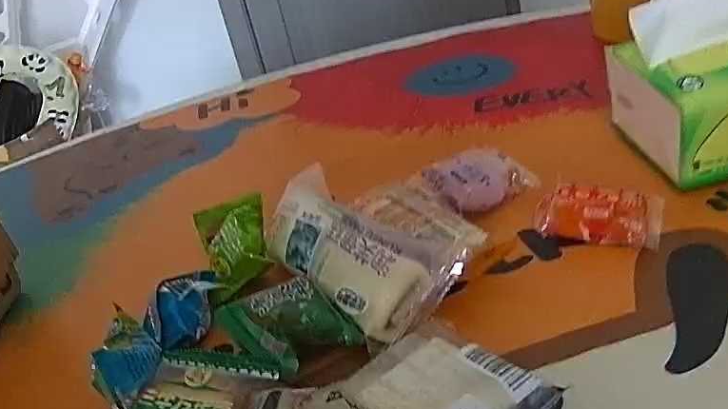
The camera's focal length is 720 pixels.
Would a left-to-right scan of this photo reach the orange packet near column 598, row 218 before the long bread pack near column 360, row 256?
no

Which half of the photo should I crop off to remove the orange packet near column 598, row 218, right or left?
right

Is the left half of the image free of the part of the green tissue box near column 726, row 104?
yes

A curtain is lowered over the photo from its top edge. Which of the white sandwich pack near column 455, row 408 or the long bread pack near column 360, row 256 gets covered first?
the long bread pack

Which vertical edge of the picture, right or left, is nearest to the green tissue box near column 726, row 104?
right

